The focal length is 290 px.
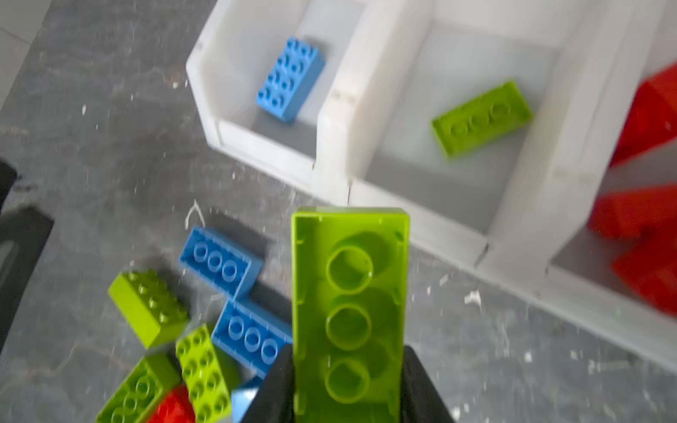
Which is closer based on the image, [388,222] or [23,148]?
[388,222]

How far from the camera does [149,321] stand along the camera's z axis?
0.784 feet

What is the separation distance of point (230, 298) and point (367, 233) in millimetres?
184

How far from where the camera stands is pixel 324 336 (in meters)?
0.085

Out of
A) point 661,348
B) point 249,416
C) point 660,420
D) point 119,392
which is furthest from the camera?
point 119,392

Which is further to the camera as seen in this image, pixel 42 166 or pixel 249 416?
pixel 42 166

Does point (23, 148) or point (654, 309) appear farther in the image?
point (23, 148)

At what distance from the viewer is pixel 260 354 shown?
226mm

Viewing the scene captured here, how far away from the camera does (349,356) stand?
84 millimetres

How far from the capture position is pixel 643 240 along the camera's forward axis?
161mm

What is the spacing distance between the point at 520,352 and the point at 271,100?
0.255 metres

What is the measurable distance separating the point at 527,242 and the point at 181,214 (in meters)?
0.283

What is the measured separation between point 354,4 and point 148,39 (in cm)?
24.4

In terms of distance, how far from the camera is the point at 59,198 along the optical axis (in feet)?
1.090

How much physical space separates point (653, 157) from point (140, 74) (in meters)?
0.468

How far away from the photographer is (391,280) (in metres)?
0.082

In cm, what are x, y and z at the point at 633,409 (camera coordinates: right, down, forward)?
(17.9, 11.1, 17.5)

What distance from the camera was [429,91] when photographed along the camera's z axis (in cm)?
22.5

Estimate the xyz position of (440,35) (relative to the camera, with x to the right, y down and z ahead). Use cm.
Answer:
(8.4, -13.6, 22.6)

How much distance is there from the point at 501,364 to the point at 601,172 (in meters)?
0.134

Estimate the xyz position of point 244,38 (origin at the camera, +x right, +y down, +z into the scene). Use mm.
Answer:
(-74, -128, 221)

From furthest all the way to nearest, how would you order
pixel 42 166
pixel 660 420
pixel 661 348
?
pixel 42 166 > pixel 660 420 > pixel 661 348

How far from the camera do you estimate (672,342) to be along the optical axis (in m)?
0.142
